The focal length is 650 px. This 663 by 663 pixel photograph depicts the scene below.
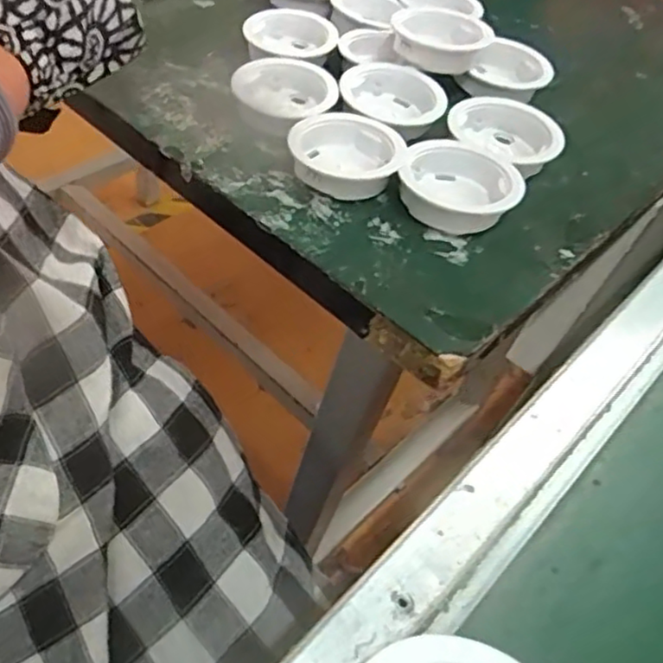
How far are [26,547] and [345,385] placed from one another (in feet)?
0.93

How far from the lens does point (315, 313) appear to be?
1307 mm

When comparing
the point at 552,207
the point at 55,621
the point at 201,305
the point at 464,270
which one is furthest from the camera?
the point at 201,305

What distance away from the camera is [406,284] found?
374 mm

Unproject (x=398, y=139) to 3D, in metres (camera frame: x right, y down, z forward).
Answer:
(0.039, -0.122, 0.421)

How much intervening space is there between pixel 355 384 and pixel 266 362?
1.725 feet

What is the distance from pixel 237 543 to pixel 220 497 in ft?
0.09

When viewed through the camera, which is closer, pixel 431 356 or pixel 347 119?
pixel 431 356

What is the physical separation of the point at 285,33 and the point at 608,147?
262 millimetres

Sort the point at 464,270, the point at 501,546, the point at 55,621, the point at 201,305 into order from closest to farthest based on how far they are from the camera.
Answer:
1. the point at 501,546
2. the point at 55,621
3. the point at 464,270
4. the point at 201,305

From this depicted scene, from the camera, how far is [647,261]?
1.838 ft

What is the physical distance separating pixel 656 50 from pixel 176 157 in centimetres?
47.7

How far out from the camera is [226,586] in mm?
365

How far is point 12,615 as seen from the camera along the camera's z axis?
323 millimetres

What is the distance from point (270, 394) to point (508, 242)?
0.66m

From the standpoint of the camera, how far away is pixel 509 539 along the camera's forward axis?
257 millimetres

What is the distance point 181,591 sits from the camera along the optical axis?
1.166 ft

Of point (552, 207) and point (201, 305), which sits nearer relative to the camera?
point (552, 207)

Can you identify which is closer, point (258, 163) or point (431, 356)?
point (431, 356)

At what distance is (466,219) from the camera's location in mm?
405

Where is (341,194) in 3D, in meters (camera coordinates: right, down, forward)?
(0.003, -0.086, 0.410)

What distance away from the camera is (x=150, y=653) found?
34.9cm

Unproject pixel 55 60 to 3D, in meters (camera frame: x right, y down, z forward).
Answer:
(-0.115, -0.114, 0.249)
